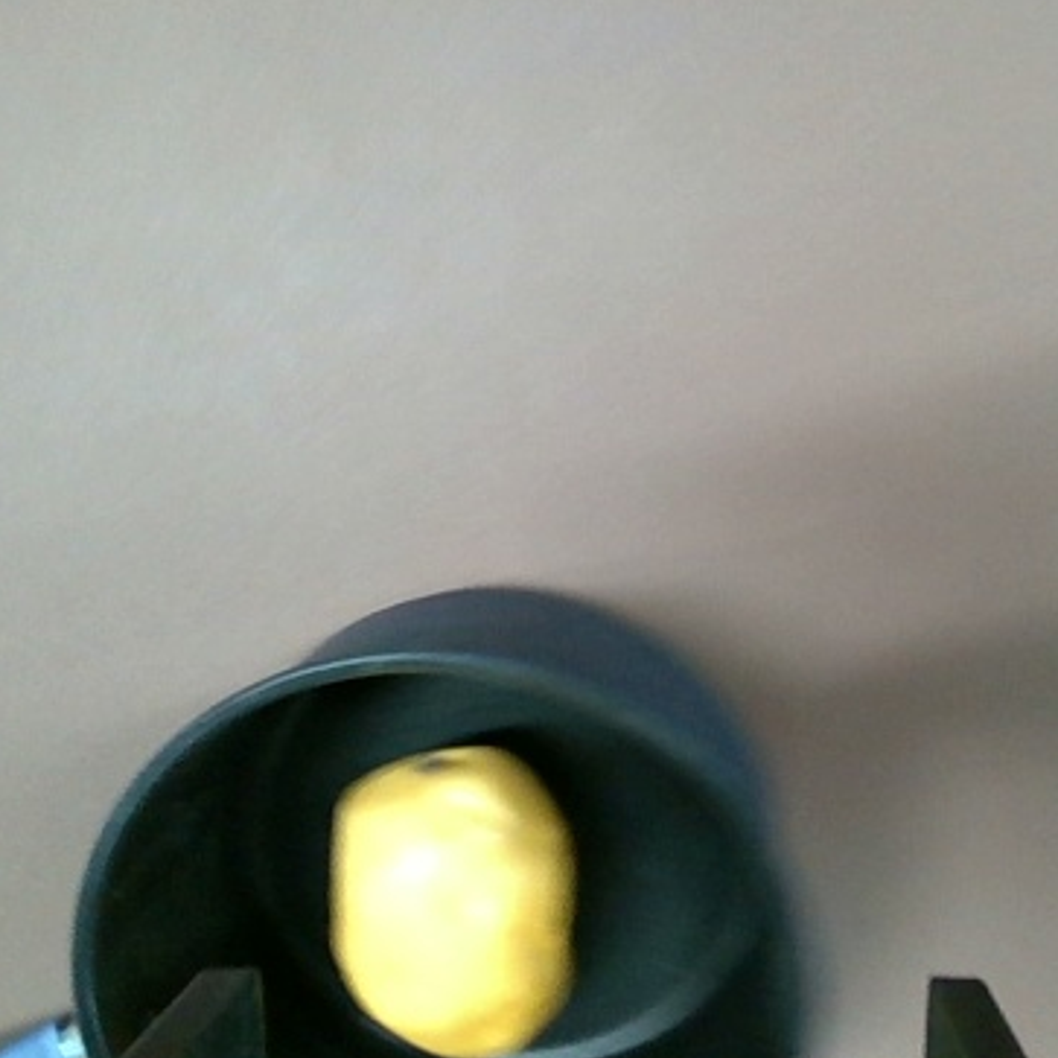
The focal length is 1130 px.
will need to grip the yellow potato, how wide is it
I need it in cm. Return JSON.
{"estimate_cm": 6.1}
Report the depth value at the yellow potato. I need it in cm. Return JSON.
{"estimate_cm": 28.0}
